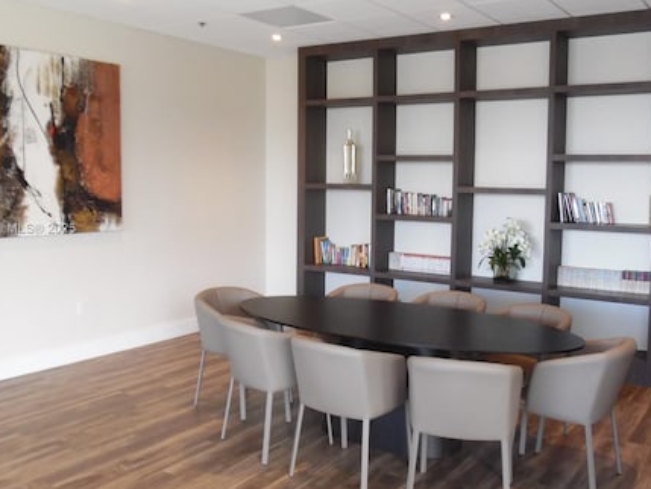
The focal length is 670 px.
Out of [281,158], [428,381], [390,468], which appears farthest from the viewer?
[281,158]

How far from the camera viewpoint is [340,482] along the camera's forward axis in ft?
11.5

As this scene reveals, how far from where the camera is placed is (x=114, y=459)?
12.5 feet

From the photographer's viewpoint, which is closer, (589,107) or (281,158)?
(589,107)

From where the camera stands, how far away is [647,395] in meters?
4.86

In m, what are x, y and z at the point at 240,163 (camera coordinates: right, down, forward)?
(-0.90, -0.87, 7.19)

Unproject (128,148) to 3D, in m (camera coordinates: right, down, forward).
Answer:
(-1.74, -0.86, 6.02)

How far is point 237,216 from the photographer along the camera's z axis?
7237 mm

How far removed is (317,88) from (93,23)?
2.24 meters

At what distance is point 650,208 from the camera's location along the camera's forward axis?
5.22 m

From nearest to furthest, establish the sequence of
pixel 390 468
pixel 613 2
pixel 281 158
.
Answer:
pixel 390 468, pixel 613 2, pixel 281 158

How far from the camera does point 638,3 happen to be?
4693mm

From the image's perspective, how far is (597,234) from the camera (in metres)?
5.47

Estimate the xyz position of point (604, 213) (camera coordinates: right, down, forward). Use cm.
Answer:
(230, -26, 535)

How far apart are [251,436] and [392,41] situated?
3782 mm

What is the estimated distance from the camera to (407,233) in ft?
21.5

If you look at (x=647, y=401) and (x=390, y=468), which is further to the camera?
(x=647, y=401)

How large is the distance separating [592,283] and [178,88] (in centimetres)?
417

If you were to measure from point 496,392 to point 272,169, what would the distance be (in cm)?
498

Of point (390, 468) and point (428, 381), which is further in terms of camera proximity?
point (390, 468)

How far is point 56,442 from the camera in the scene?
4055 millimetres

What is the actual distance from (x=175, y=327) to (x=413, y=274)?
7.75 feet

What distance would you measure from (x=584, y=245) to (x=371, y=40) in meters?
2.71
